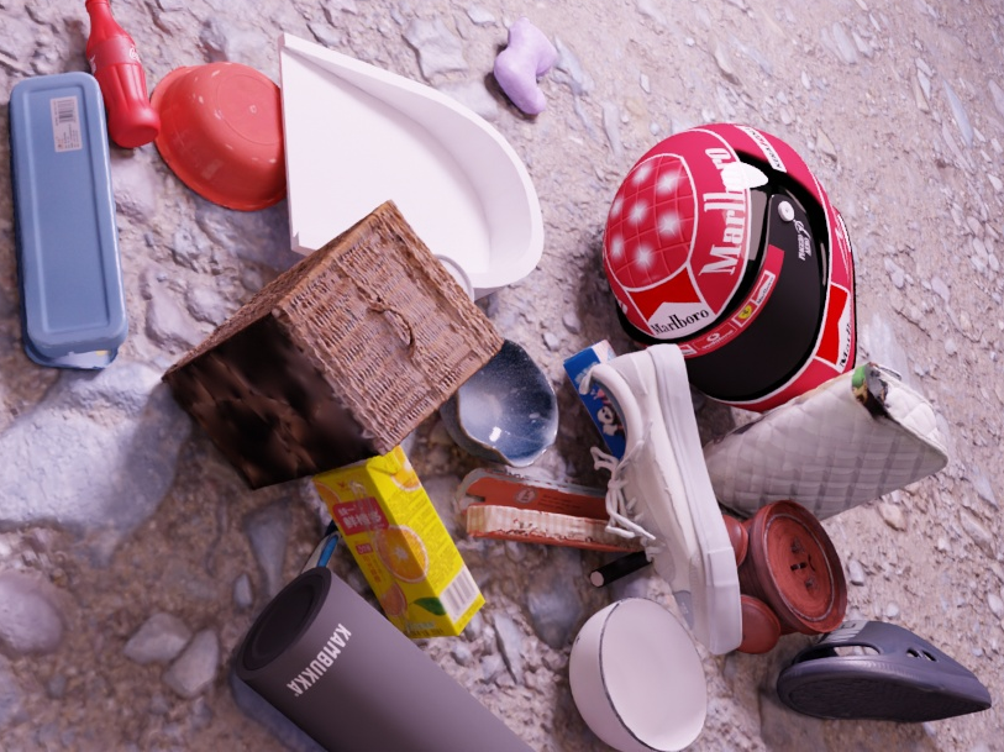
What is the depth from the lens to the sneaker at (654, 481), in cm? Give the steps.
Edge pixels: (636, 352), (714, 655)
Actual size parallel to the image plane: about 24.7 cm
Size in the image = sqrt((714 - 636)^2 + (655 - 352)^2) = 313 px
Focal length: about 1130 px
Depth = focal length * actual size / size in the image = 1130 * 24.7 / 313 = 89.2 cm
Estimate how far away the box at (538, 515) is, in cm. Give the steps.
Edge pixels: (463, 527), (642, 546)
Actual size parallel to the image plane: about 14.3 cm
Size in the image = sqrt((642 - 463)^2 + (546 - 527)^2) = 180 px
Depth = focal length * actual size / size in the image = 1130 * 14.3 / 180 = 89.8 cm
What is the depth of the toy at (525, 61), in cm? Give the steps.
Edge pixels: (535, 25), (514, 106)
Actual size parallel to the image plane: about 8.5 cm
Size in the image = sqrt((535 - 514)^2 + (106 - 25)^2) = 84 px
Depth = focal length * actual size / size in the image = 1130 * 8.5 / 84 = 114.3 cm
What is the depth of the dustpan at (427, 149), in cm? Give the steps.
Edge pixels: (286, 181), (534, 183)
Actual size parallel to the image plane: about 20.3 cm
Size in the image = sqrt((534 - 286)^2 + (183 - 181)^2) = 248 px
Depth = focal length * actual size / size in the image = 1130 * 20.3 / 248 = 92.5 cm
